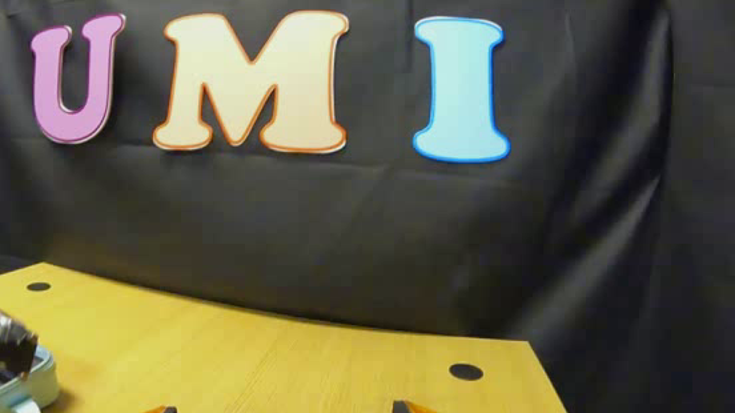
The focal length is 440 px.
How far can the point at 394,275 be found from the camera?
527 millimetres

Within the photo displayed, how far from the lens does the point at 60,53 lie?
50.0 cm

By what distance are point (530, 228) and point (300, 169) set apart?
0.996 ft

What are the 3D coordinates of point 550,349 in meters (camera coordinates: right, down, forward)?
(0.262, 0.217, 0.523)

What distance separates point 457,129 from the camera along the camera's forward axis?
0.503 meters

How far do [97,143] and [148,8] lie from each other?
0.786 ft

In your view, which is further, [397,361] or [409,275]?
[409,275]

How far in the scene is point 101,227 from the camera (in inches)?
21.30

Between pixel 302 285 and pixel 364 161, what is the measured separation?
0.194 metres

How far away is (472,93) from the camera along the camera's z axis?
0.498 m

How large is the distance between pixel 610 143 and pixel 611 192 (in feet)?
0.242

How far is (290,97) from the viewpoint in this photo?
0.501 meters

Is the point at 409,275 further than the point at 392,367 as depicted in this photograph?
Yes

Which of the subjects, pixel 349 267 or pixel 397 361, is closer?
pixel 397 361

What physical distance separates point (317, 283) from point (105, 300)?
27.4 cm

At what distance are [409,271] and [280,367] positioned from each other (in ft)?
0.707

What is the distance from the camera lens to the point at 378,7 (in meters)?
0.485

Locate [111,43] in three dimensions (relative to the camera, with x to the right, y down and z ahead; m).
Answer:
(-0.360, -0.280, 0.497)

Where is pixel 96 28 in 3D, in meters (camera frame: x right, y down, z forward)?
(-0.391, -0.315, 0.493)

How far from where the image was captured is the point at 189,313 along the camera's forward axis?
0.459 metres

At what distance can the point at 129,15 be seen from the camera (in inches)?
19.38
